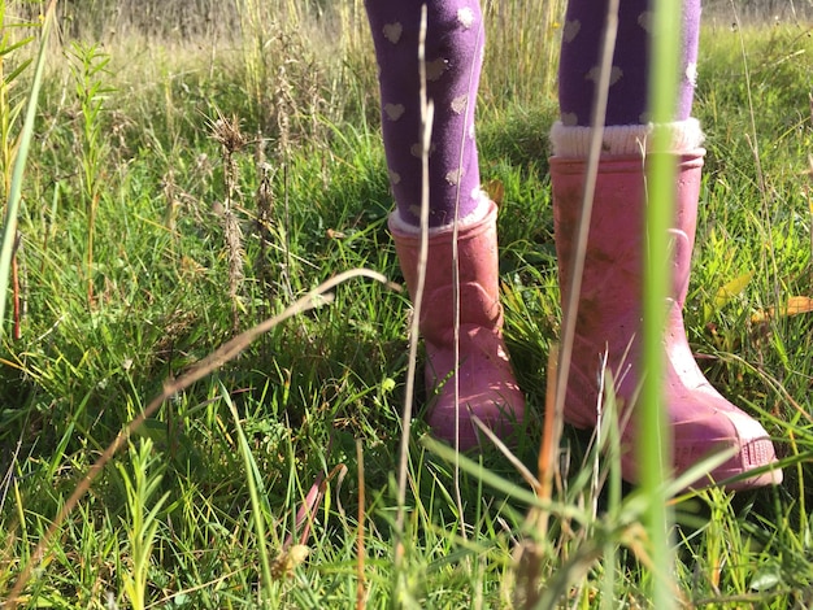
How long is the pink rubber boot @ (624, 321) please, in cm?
19.5 cm.
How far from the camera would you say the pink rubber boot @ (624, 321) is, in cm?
That's 61.8 cm.
